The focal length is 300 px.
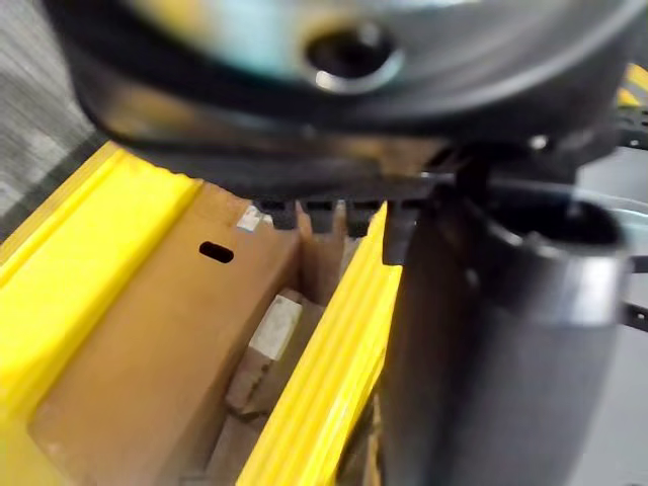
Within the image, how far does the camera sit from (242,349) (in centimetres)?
43.7

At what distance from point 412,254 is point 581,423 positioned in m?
0.04

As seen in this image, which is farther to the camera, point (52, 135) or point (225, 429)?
point (52, 135)

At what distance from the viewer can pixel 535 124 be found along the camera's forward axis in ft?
0.14

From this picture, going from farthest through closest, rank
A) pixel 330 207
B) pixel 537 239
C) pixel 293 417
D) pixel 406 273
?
pixel 293 417
pixel 330 207
pixel 406 273
pixel 537 239

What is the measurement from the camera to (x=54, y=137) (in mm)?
535

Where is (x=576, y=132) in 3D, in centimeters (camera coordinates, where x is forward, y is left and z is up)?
(4.7, -3.7, 2.0)

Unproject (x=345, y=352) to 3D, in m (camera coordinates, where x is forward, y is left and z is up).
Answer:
(0.281, -0.008, -0.086)

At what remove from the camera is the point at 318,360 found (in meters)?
0.28

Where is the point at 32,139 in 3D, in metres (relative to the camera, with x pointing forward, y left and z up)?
(0.517, 0.532, 0.213)

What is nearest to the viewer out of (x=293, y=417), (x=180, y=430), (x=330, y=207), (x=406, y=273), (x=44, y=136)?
(x=406, y=273)

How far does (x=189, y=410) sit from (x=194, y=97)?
1.523 ft

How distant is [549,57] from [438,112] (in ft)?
0.05

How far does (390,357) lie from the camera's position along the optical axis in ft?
0.22

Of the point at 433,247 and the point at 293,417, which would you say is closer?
the point at 433,247

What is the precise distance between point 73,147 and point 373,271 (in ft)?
2.03

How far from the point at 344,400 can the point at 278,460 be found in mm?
73

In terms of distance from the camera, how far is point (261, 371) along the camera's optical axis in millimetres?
420

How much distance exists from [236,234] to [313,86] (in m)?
0.54

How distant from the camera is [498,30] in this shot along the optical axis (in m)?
0.04

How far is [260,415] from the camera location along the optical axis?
41.3 centimetres

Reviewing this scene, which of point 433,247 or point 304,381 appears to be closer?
point 433,247

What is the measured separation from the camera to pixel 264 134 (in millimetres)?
45
